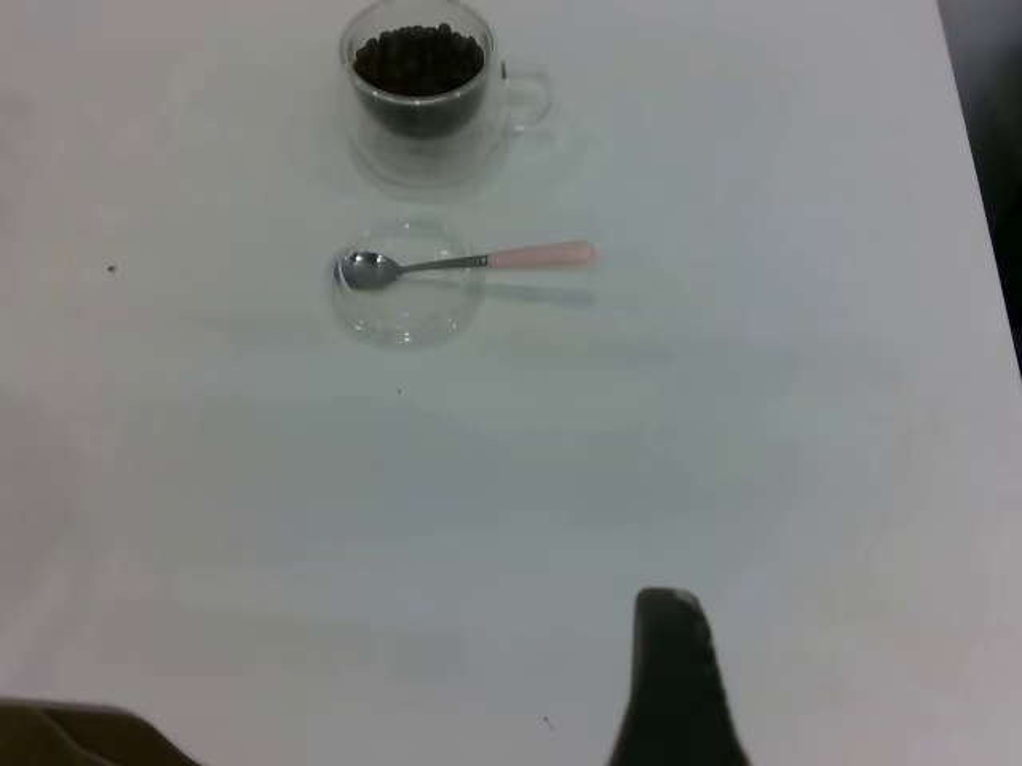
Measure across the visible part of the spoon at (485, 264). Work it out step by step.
Actual span ≈ 14.9 cm
Edges: (335, 271), (591, 260)
Apparent span = √((591 - 335)² + (271 - 260)²) = 256 px
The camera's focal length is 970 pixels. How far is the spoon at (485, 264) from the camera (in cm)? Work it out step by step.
Distance from the camera = focal length · actual span / apparent span = 970 · 14.9 / 256 = 56.5 cm
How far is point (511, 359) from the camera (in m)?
0.534
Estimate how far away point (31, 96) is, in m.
0.628
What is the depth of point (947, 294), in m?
0.557
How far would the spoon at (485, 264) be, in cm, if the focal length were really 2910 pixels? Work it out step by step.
Distance from the camera = focal length · actual span / apparent span = 2910 · 14.9 / 256 = 169.4 cm
